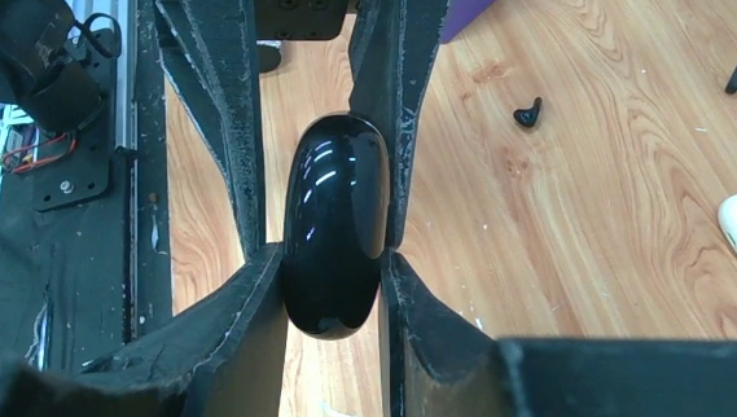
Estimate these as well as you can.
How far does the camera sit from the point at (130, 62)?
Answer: 54.1 centimeters
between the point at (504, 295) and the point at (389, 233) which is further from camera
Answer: the point at (504, 295)
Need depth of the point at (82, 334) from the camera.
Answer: 41.2 centimeters
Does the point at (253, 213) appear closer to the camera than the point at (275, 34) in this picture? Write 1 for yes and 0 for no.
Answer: 1
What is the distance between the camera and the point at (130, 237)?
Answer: 45.2 centimeters
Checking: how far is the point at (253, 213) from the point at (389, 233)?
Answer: 3.7 centimeters
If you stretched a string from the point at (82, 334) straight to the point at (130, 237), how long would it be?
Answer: 8.3 centimeters
